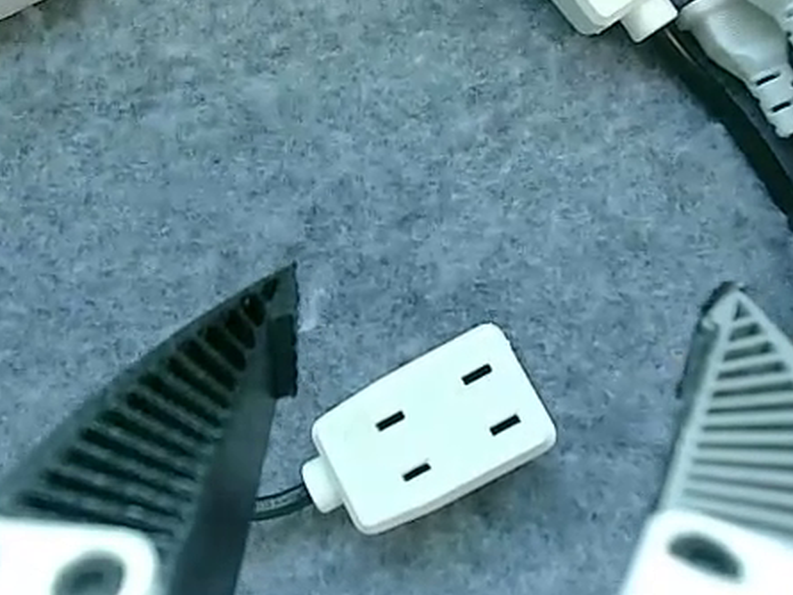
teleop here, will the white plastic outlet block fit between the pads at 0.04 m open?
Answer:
Yes.
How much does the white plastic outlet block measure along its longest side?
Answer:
0.054 m.
